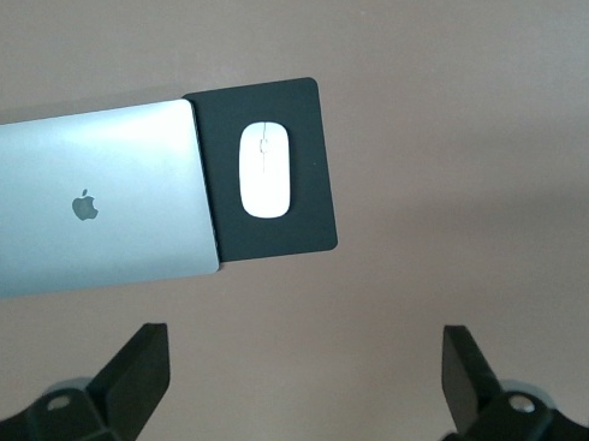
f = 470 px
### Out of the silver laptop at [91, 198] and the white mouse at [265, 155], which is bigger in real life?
the silver laptop

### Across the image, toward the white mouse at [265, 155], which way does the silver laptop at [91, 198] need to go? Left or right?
right

